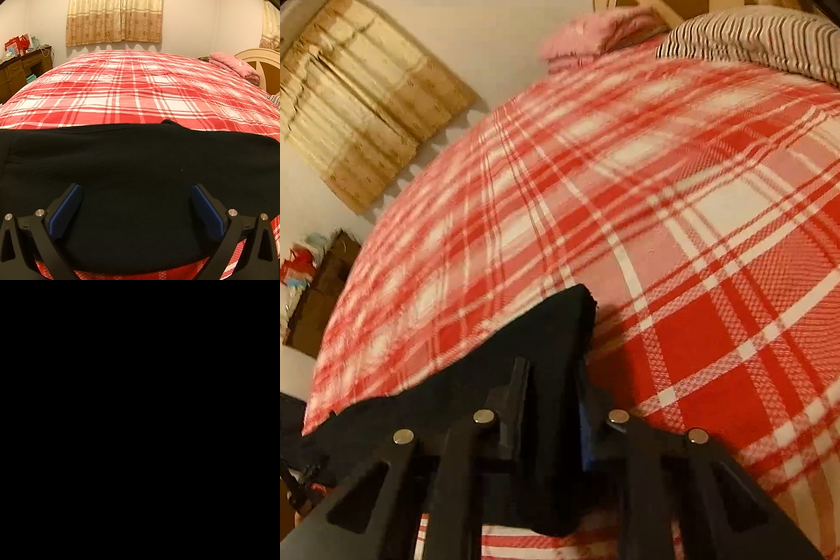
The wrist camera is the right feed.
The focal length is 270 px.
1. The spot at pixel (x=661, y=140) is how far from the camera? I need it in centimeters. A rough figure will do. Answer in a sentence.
The distance from the camera to the spot at pixel (x=661, y=140) is 25 centimeters.
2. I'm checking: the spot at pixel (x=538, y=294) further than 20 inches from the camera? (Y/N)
N.
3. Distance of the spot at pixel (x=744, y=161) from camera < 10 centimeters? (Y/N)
N.
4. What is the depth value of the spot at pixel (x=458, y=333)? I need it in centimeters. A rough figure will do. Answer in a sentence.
The z-distance from the camera to the spot at pixel (x=458, y=333) is 25 centimeters.
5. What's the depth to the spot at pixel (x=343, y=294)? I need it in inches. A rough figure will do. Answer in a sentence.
The range from the camera to the spot at pixel (x=343, y=294) is 31 inches.
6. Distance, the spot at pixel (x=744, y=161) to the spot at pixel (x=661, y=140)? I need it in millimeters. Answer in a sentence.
The direct distance between the spot at pixel (x=744, y=161) and the spot at pixel (x=661, y=140) works out to 117 millimeters.
